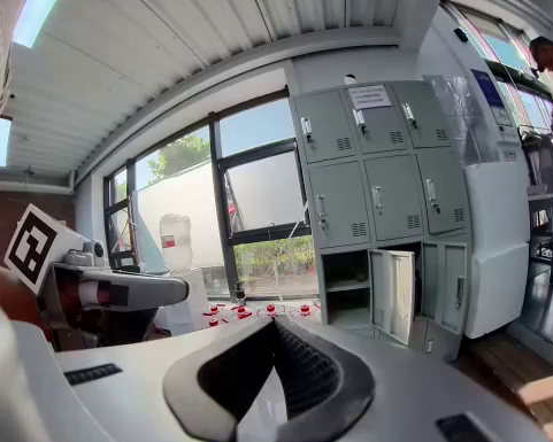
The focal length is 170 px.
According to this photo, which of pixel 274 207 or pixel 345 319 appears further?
pixel 274 207

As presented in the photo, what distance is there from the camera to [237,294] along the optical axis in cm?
166.7

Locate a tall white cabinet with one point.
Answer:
(494, 246)

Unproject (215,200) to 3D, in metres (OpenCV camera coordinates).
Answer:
(-0.647, -0.224, 1.787)

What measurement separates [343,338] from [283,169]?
67.88 inches

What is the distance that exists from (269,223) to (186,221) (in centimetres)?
78.3

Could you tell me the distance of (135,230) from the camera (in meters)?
2.26

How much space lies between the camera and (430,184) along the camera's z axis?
709mm

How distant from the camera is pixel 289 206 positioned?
1.68 m

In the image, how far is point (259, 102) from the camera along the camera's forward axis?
5.763 ft

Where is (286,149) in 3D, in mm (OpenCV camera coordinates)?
(102, -702, 1648)

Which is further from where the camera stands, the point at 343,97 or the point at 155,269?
the point at 155,269

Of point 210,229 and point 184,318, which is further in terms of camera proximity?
point 210,229

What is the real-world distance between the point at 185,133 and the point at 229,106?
694 millimetres

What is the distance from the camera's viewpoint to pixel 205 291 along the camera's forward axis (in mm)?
1452

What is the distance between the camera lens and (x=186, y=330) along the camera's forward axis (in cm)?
119.8

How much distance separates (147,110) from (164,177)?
905 millimetres

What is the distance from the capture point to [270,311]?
120.0cm

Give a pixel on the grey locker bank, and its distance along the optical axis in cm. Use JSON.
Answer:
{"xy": [379, 194], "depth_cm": 79.2}
